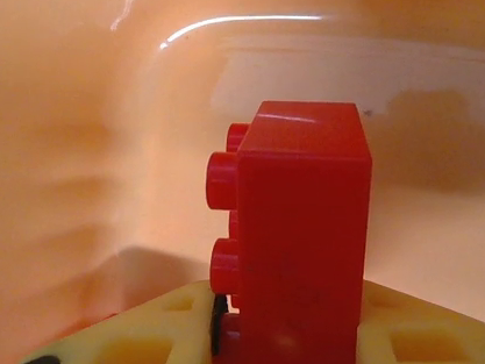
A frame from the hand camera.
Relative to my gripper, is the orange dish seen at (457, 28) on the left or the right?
Going by the photo, right.
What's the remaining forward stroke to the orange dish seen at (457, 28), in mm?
I'd say 41 millimeters.
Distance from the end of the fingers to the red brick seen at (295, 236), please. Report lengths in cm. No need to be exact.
The fingertips are 3 centimeters from the red brick seen at (295, 236).
